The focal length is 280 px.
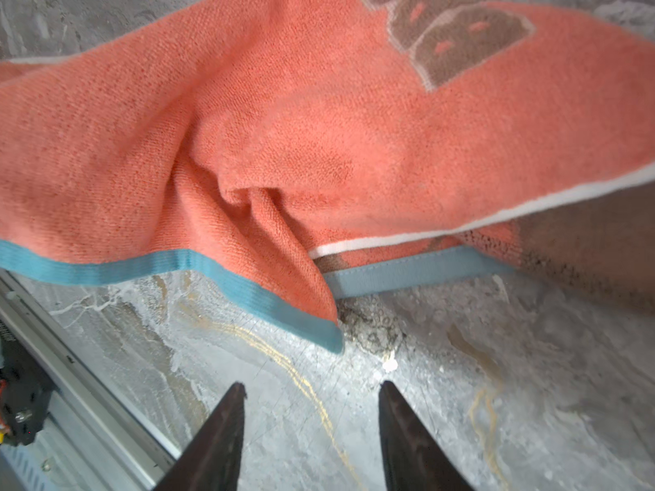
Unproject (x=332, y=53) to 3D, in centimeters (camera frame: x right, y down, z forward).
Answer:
(0.2, -8.3, 12.4)

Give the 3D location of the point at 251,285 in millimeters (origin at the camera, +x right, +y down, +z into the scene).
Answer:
(-37, 18, 131)

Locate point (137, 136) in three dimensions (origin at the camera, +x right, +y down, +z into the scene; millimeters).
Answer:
(-86, -46, 119)

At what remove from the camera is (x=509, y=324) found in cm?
13.4

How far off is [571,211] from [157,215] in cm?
18.2

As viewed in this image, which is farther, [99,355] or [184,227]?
[99,355]

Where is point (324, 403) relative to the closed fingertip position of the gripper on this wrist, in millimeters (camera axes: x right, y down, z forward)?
(4, 39, 70)

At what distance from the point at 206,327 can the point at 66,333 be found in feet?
0.574

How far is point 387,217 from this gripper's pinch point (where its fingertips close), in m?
0.075

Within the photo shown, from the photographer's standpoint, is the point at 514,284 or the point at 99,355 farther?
the point at 99,355

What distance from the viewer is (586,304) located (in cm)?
12.5

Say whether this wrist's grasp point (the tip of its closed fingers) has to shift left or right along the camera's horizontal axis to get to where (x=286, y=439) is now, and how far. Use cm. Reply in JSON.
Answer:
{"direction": "left", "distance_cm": 1.9}

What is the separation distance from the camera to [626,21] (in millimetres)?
118

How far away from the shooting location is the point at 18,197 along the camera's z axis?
4.02 inches

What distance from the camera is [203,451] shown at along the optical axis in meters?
0.064

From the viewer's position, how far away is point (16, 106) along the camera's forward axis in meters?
0.098

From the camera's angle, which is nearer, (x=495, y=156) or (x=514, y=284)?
(x=495, y=156)

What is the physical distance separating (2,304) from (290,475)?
0.372 metres

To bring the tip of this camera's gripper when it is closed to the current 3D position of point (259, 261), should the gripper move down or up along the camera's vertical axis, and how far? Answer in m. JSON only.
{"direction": "up", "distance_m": 0.041}

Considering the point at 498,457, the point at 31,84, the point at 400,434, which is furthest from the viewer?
the point at 498,457

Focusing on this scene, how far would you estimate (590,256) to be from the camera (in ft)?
0.364

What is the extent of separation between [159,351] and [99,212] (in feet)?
0.429

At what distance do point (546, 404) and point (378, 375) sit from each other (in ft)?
0.244

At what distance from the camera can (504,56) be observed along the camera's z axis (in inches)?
3.93

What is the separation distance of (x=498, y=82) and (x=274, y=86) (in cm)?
9.5

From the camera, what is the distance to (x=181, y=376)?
20.0 centimetres

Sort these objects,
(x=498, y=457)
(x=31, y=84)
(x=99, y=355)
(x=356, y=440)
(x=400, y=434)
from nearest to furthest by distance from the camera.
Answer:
(x=400, y=434) < (x=31, y=84) < (x=498, y=457) < (x=356, y=440) < (x=99, y=355)
